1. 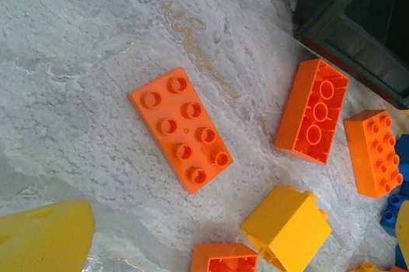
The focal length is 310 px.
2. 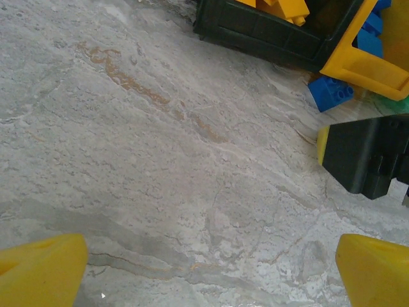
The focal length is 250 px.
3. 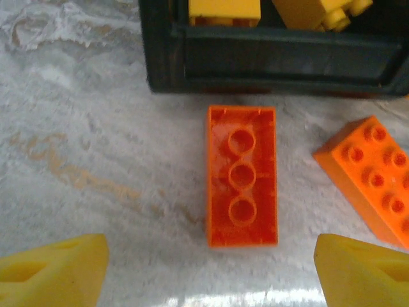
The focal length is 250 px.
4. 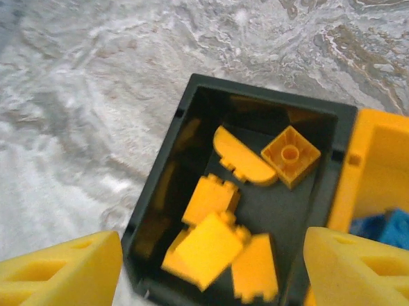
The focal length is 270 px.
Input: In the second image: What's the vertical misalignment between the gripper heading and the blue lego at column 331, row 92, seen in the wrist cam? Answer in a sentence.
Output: Moving 0.021 m up aligns it.
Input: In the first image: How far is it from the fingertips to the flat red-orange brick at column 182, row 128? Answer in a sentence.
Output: It measures 0.082 m.
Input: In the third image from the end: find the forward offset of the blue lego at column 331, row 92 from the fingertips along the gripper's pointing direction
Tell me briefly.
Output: 0.173 m or so.
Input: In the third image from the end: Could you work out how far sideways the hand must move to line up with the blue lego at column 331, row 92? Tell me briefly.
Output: Maybe 0.115 m to the right.
